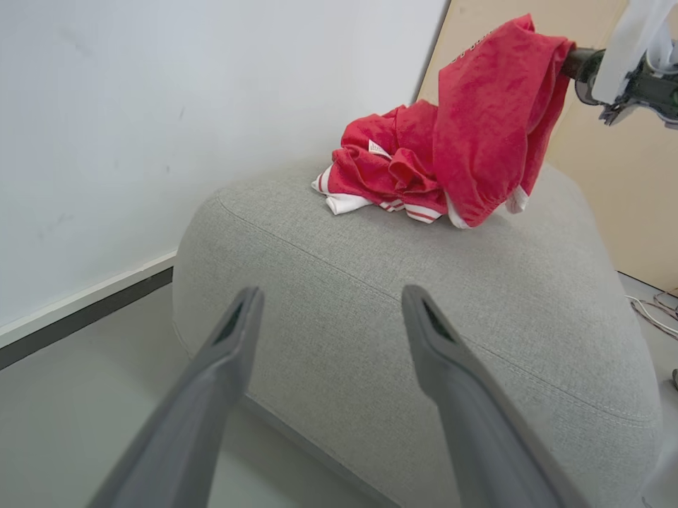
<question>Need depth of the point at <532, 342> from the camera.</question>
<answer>310 mm</answer>
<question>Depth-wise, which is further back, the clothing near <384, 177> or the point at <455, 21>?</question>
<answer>The point at <455, 21></answer>
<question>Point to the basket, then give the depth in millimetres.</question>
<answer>Can't see any basket</answer>
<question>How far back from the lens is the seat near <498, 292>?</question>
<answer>343 mm</answer>
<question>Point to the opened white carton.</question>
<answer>Can't see any opened white carton</answer>
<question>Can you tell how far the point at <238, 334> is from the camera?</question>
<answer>82 mm</answer>
